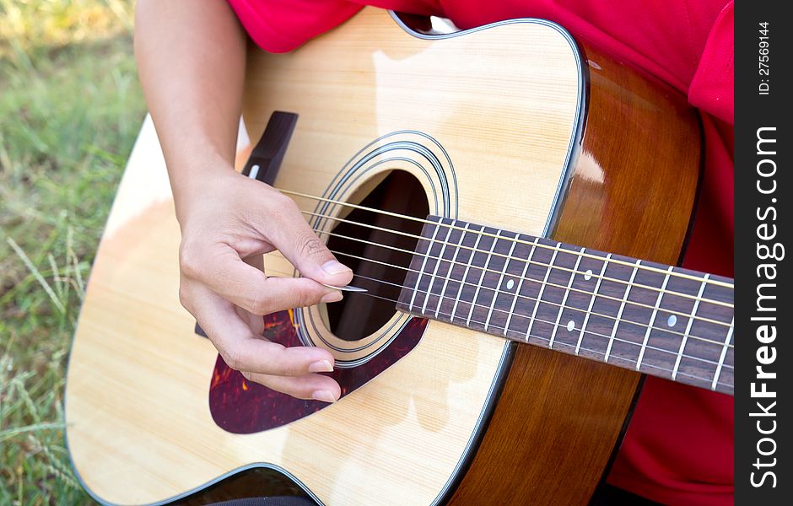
(1) Please, the length of the guitar soundhole at (379, 253)?
Solution: It's 105 mm long.
(2) From the camera's point of view, which is nearer: the tortoiseshell pickguard at (282, 407) or the guitar neck at (574, 302)?
Solution: The guitar neck, by the look of it.
(3) The guitar soundhole at (379, 253) is how far from the camera?
Solution: Depth: 635 mm.
(4) Before I pick it up, is the guitar neck at (574, 302) wider than 60 mm?
Solution: no
